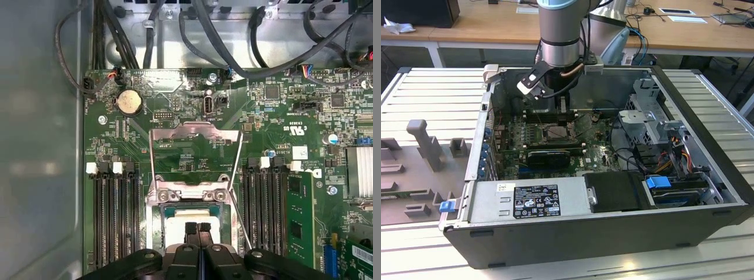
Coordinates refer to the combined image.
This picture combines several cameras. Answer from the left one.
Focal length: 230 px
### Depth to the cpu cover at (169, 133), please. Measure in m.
0.189 meters

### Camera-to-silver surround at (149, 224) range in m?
0.190 meters

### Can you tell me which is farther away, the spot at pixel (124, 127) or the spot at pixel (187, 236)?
the spot at pixel (124, 127)

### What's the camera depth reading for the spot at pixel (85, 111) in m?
0.197 meters

